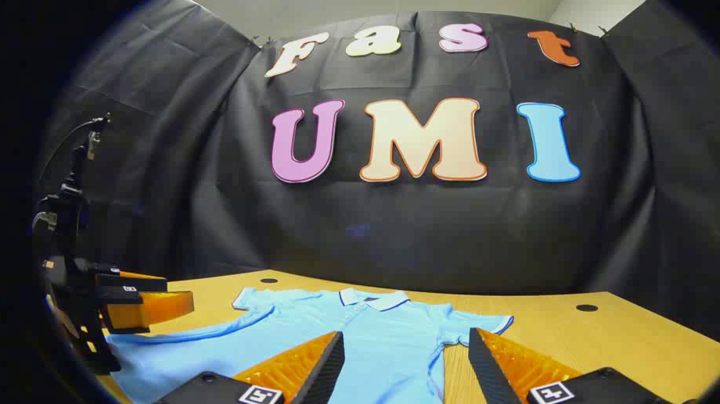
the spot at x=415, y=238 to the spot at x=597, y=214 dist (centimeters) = 55
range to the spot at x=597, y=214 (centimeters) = 46
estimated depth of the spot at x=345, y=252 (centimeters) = 76
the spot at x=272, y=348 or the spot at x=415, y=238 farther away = spot at x=415, y=238
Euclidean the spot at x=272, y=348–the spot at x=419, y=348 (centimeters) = 23
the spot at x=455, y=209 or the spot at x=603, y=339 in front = spot at x=603, y=339
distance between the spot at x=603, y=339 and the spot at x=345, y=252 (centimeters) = 72
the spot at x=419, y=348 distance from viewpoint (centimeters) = 31
